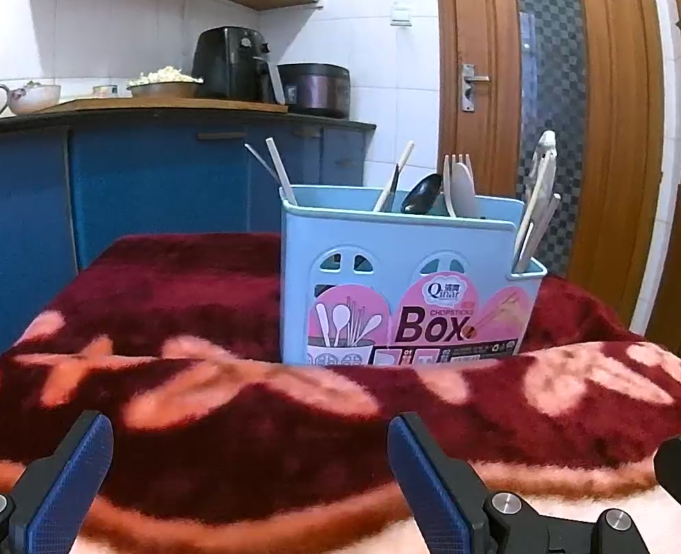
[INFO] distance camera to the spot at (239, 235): 55.8 centimeters
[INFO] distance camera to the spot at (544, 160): 29.9 centimeters
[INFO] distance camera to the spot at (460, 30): 133.9 centimeters
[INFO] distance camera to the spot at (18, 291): 49.0 centimeters
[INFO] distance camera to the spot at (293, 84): 138.2 centimeters
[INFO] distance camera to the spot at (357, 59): 152.9 centimeters
